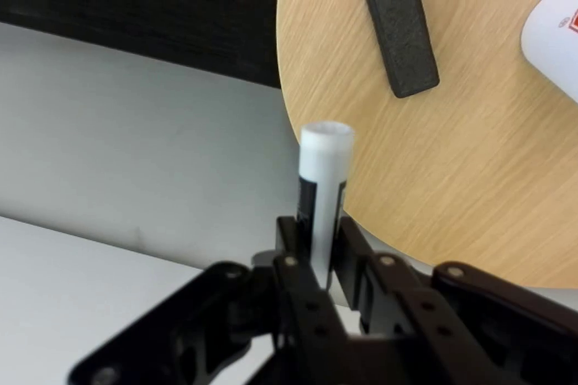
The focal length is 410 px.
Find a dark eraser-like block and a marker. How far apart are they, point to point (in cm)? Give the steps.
Dark eraser-like block: pixel (415, 80), depth ≈ 45.6 cm
Marker: pixel (326, 136), depth ≈ 13.7 cm
Gap across the image ≈ 20.2 cm
Depth gap = 45.6 - 13.7 = 31.9 cm
Total distance = √(gap across the image² + depth gap²) = √(20.2² + 31.9²) = 37.8 cm
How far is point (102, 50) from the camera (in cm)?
118.6
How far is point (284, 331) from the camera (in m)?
0.10
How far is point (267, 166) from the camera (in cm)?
84.2
